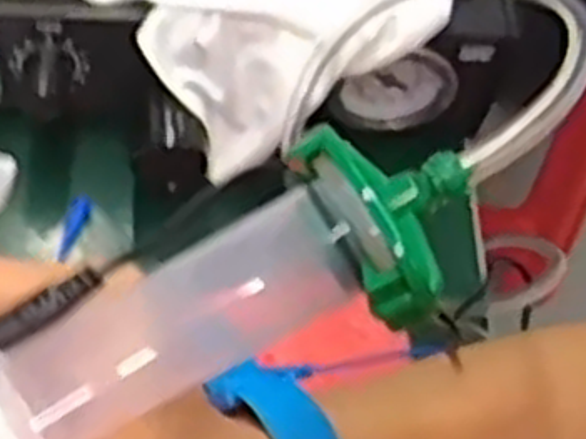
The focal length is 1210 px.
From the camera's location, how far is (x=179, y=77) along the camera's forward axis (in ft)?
1.37

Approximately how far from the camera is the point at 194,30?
0.41 m

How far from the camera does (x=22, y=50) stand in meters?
0.42

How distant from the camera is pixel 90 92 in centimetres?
44.5

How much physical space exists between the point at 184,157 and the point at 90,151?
0.06 metres

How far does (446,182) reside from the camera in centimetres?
25.2

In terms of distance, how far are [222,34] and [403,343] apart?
4.75 inches

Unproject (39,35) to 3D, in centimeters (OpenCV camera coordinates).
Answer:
(-8.8, -6.4, 41.4)

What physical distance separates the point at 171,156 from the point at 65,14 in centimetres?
6.0

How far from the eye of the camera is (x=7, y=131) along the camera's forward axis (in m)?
0.45

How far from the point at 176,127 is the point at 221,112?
20mm

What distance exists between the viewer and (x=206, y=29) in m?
0.41

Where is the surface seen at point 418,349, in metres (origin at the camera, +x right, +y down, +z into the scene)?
(0.041, 0.043, 0.406)

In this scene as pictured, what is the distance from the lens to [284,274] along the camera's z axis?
0.27m

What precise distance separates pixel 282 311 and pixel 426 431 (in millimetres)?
90

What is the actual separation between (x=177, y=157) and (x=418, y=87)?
9.8 centimetres

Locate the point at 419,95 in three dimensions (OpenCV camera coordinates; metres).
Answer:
(0.046, -0.045, 0.456)

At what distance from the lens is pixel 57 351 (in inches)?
10.66
